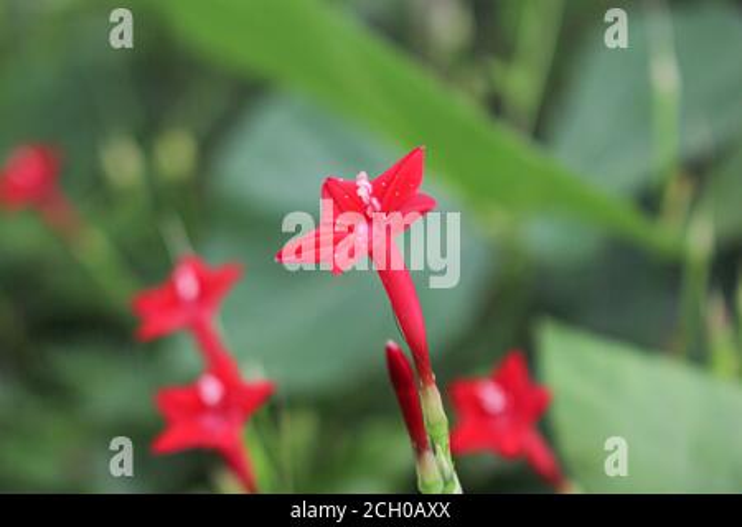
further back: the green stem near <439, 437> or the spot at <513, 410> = spot at <513, 410>
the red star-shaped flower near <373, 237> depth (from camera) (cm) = 30.3
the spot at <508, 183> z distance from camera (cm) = 45.1
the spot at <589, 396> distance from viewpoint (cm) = 38.2
